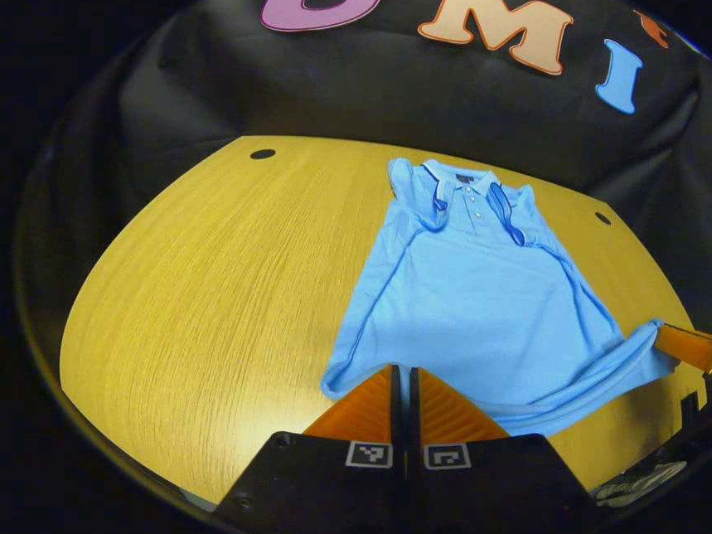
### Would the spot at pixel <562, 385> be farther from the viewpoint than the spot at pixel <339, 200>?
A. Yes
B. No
B

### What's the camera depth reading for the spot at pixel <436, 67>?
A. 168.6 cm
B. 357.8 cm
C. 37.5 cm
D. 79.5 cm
C

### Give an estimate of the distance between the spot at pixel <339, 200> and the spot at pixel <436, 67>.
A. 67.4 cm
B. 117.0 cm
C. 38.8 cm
C

